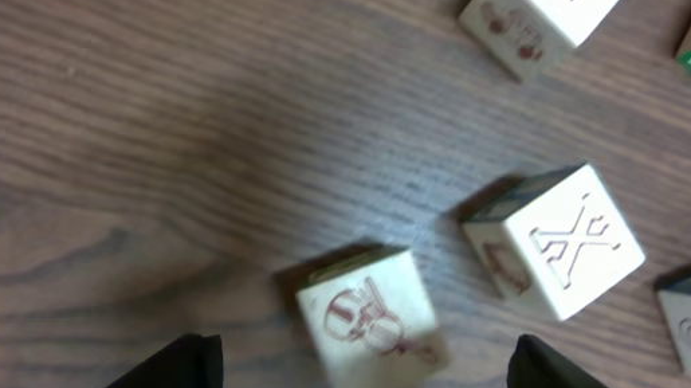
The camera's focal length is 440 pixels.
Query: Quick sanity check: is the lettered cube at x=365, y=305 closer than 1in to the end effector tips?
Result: Yes
